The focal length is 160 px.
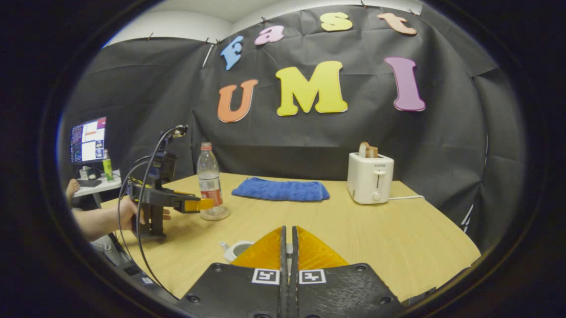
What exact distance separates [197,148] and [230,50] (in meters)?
0.949

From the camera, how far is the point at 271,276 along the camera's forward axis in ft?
0.201

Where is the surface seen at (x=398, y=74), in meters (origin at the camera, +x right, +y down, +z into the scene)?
(0.478, -0.408, 0.424)

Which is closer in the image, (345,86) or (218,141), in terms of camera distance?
(345,86)

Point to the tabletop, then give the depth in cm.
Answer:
(392, 232), 25.0 cm

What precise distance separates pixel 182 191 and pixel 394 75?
107.6 cm

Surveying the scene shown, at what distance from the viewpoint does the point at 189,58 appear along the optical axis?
92.2 cm

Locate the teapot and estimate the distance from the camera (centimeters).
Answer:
(235, 248), 18.4 centimeters

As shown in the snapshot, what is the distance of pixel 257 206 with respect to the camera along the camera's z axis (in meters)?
0.465

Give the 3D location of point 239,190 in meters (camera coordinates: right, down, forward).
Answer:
(-0.165, 0.136, 0.565)

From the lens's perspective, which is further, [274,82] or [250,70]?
[250,70]

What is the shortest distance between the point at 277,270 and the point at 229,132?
3.112ft

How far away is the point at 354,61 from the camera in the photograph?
1.784 ft

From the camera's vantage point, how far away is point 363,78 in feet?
1.767

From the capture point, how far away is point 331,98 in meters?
0.636

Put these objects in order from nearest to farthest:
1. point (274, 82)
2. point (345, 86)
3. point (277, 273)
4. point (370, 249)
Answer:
point (277, 273) < point (370, 249) < point (345, 86) < point (274, 82)

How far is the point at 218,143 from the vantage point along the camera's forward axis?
0.963m

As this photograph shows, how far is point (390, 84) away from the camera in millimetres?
472

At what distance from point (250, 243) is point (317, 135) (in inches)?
23.30
